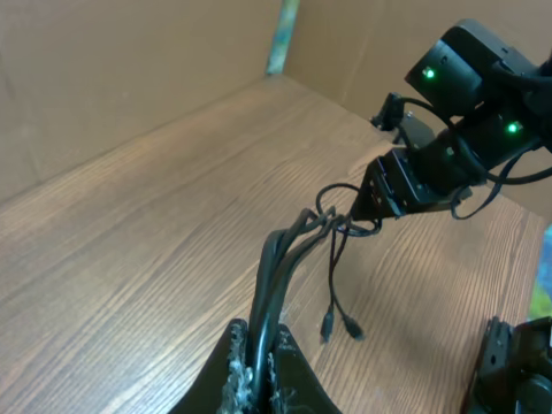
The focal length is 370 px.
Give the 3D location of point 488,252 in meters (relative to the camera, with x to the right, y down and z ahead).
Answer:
(0.436, 0.093, 0.777)

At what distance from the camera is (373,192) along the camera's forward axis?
0.425 meters

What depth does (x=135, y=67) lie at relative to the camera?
68.1 centimetres

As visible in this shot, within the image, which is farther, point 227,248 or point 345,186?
point 345,186

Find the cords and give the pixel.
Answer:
(275, 270)

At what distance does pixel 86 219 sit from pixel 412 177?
51.2 centimetres

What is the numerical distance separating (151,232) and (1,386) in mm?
284

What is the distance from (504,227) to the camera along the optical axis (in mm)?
847

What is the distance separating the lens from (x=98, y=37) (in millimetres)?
589

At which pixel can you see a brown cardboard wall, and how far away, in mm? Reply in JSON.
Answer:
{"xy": [68, 69], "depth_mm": 575}

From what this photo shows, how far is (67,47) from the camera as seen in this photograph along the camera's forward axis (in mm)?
555

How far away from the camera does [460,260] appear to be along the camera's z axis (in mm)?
743

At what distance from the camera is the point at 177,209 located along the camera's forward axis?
0.672 metres

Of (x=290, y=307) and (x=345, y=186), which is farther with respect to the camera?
(x=345, y=186)

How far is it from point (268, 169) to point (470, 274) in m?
0.449

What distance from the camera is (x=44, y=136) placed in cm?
60.2

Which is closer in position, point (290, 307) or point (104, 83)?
point (290, 307)

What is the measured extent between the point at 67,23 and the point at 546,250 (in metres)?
1.150

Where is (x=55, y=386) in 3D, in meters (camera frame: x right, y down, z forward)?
(-0.266, 0.217, 0.439)
